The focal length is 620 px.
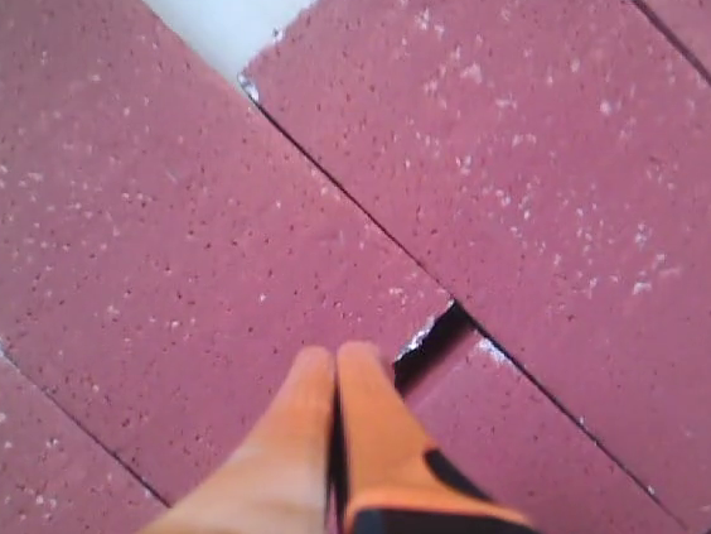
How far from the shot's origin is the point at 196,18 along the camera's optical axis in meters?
0.209

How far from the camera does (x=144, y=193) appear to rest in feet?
0.695

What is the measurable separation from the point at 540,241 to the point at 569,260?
0.012 m

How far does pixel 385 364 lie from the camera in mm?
220

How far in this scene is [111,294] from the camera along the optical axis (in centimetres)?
21.4

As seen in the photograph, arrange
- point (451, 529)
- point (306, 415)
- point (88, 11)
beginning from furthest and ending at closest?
point (88, 11) → point (306, 415) → point (451, 529)

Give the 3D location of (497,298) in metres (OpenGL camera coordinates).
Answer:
(0.050, -0.011, -0.222)

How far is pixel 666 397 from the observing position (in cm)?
22.8

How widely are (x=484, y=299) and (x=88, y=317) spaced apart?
13.8cm

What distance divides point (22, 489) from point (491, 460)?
162 mm

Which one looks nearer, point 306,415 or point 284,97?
point 306,415

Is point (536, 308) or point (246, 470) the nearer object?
point (246, 470)

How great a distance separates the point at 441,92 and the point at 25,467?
0.192m

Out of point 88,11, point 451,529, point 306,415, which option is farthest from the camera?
point 88,11

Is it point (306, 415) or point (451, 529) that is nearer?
point (451, 529)

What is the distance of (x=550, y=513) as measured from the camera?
228mm

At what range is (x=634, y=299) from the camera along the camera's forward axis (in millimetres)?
225

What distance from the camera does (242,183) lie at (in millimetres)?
213

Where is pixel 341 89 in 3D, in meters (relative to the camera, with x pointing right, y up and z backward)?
(-0.005, 0.062, -0.212)

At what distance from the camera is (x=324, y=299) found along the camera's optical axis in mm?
218

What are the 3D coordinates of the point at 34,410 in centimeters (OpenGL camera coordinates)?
(-10.9, -4.9, -21.4)

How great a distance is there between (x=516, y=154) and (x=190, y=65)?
0.117m

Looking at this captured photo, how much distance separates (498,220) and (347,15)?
89 millimetres
